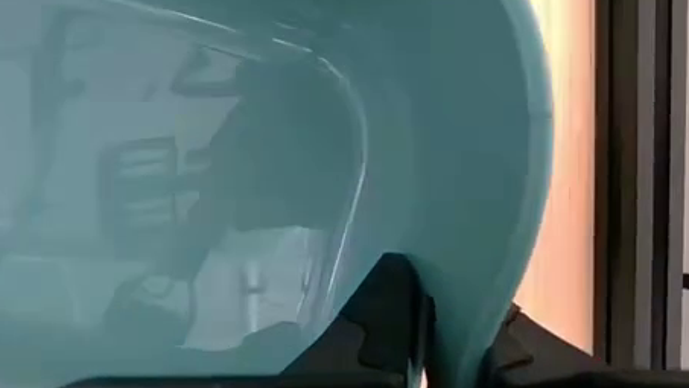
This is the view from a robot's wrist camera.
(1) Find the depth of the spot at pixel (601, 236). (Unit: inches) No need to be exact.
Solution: Maybe 7 in.
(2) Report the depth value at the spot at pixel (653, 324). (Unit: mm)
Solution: It's 165 mm away.
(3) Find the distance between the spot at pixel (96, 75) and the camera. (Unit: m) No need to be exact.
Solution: It's 0.13 m away.
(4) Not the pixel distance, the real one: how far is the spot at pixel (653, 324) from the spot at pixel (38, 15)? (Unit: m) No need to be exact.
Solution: roughly 0.21 m
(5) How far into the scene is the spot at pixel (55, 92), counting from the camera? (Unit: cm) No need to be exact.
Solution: Maybe 13 cm.
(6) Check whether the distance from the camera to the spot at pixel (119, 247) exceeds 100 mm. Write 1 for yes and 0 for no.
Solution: 1
